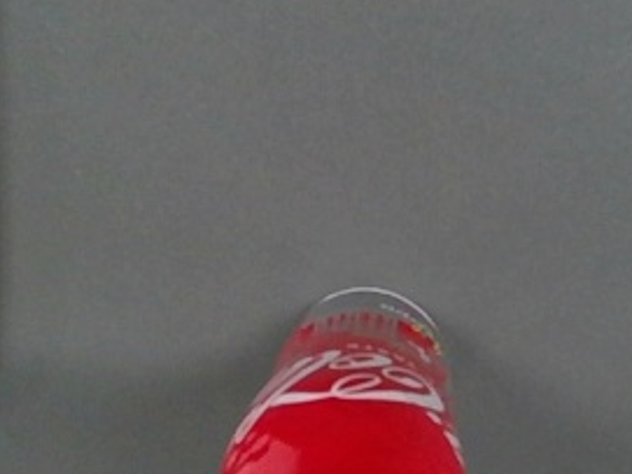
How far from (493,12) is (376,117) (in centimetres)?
4.6

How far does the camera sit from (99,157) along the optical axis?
284mm

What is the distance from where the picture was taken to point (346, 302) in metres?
0.267

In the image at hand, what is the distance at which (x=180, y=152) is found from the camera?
282mm

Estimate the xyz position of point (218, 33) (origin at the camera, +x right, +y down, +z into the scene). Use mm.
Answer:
(-29, -61, 277)

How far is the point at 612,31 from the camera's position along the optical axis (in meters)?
0.270

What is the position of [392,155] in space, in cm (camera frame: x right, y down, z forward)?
(2.4, -2.5, 27.8)

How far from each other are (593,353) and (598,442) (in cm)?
3.0

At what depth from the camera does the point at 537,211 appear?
27.7cm

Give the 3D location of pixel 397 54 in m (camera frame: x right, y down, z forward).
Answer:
(0.025, -0.054, 0.275)

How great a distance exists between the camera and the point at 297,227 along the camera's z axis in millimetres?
282

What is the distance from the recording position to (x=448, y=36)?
0.273 metres

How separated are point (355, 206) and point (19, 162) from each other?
10.5cm

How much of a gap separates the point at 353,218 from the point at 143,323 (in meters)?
0.075

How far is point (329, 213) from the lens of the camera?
28.1 centimetres

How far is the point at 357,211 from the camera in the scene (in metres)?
0.280

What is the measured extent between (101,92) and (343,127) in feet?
0.246

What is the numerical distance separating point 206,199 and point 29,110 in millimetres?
60
